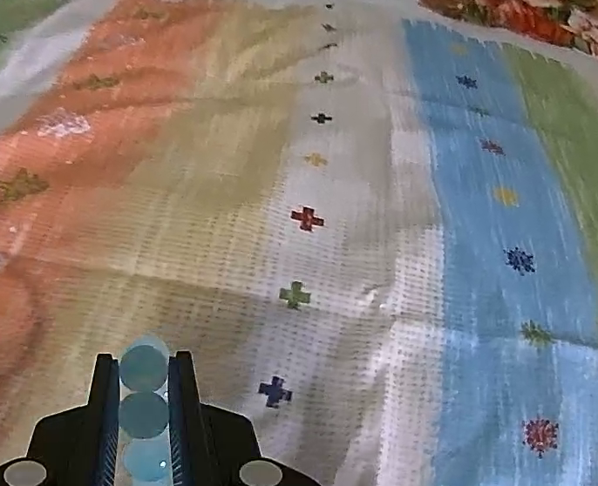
Can you tell how far the spot at pixel (485, 136) is from the camera?
[A] 10.4 inches
[B] 16.4 inches
B
Quick one: depth of the spot at pixel (351, 474)?
[A] 8.8 inches
[B] 4.5 inches
A
how much further back is the spot at pixel (371, 84) compared to the spot at pixel (558, 327)
[A] 0.9 inches
[B] 1.7 inches
[C] 6.2 inches
[D] 3.2 inches
C
From this vantage point, how far off is the spot at pixel (378, 431)?
[A] 9.4 inches
[B] 83.3 inches
[C] 19.5 inches
[D] 40.3 inches
A
